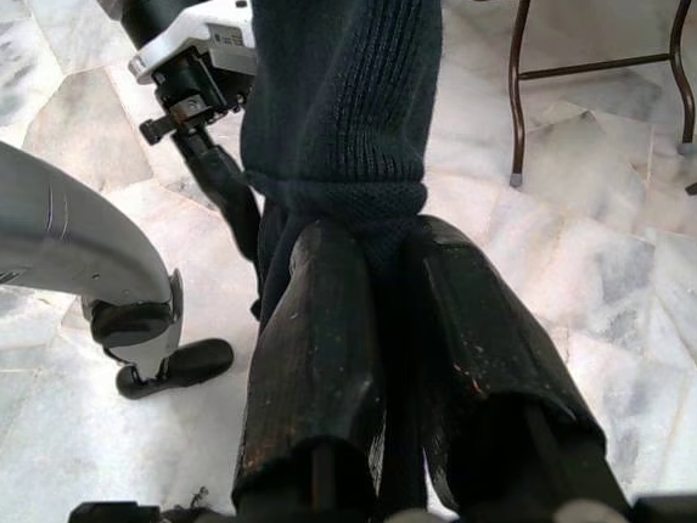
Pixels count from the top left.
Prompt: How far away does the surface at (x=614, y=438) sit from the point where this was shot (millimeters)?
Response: 848

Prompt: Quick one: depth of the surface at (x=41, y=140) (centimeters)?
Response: 98.1

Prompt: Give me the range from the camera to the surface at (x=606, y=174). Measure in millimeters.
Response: 1058

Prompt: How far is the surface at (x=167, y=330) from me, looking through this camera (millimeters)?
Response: 515

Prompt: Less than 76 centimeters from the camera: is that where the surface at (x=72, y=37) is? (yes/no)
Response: no

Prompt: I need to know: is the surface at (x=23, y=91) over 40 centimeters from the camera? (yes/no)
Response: yes

